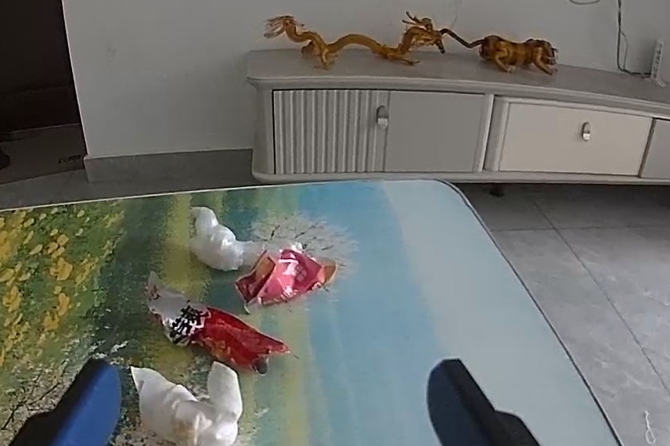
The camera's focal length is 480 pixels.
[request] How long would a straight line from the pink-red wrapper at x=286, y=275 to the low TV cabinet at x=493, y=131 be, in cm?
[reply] 106.4 centimeters.
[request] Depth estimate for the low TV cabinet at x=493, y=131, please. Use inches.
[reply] 46.7 inches.
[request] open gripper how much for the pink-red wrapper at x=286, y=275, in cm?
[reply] 3.7 centimeters.
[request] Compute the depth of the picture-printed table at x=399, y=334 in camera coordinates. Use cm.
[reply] 32.9 centimeters.
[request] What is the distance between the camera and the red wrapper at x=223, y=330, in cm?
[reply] 31.2 centimeters.
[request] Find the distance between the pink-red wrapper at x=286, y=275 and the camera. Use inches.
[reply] 13.8 inches.
